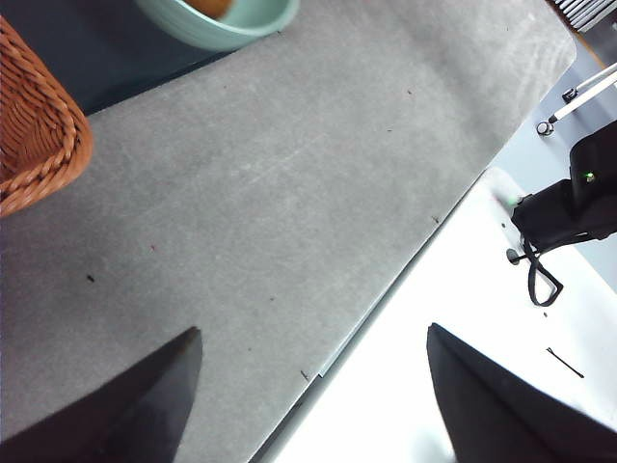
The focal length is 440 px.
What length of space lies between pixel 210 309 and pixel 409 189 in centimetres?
24.3

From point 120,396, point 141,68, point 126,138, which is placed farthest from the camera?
point 141,68

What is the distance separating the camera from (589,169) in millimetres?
415

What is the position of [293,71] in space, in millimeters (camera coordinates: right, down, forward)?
(-22, -157, 431)

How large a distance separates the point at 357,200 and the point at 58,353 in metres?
0.263

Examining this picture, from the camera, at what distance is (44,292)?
0.261 meters

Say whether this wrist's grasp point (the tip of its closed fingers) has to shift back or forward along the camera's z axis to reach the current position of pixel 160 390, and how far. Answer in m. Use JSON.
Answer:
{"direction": "back", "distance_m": 0.028}

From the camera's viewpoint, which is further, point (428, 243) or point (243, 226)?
point (428, 243)

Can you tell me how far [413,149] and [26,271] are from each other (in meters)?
0.368

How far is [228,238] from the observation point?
33.1 centimetres

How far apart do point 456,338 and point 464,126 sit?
47.8 centimetres

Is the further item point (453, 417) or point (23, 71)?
point (23, 71)

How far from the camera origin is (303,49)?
449 mm

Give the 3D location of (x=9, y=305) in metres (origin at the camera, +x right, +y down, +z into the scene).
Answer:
(-0.174, 0.042, 0.250)

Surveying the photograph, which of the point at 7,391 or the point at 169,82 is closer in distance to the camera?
the point at 7,391

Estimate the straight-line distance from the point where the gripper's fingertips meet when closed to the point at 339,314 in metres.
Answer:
0.234

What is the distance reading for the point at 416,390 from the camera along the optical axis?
36.0cm

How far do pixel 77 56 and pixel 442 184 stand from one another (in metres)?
0.358

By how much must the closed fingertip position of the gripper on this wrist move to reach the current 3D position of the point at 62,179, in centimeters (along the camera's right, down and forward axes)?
(-13.4, -5.7, 10.8)

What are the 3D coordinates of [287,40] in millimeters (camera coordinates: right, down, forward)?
(-28, -193, 443)

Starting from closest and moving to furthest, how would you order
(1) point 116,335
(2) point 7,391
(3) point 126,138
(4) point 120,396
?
(4) point 120,396, (2) point 7,391, (1) point 116,335, (3) point 126,138

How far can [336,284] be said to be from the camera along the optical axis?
0.363 m

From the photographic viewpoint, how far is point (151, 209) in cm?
31.1

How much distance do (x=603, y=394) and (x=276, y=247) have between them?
1.305 feet

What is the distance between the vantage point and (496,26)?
68.3 cm

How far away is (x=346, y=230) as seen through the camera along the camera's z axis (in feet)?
1.277

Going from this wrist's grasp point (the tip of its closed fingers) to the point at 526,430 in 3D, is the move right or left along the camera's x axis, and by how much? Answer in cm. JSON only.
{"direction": "right", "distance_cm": 3.4}
